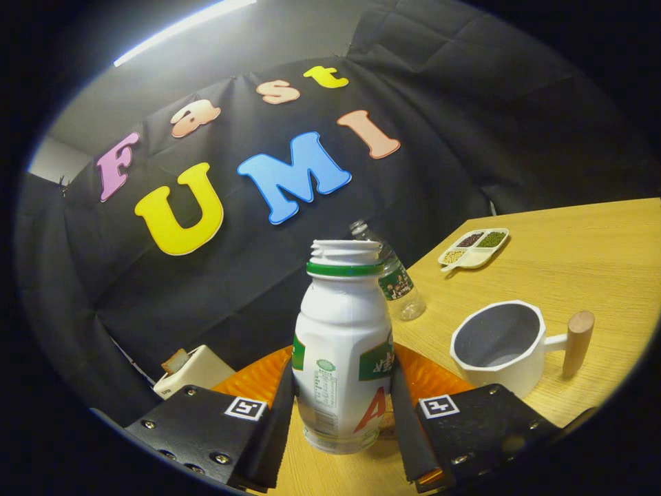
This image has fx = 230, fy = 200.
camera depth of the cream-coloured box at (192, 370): 29.0 centimetres
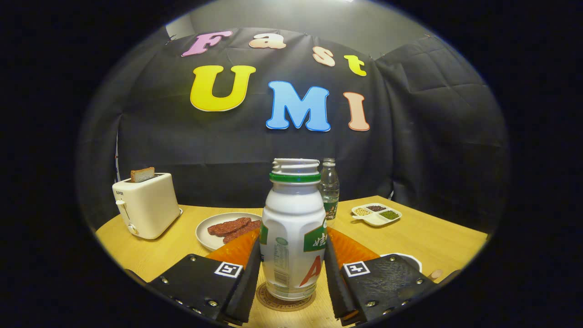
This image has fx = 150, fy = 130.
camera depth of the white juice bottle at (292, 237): 9.1 centimetres
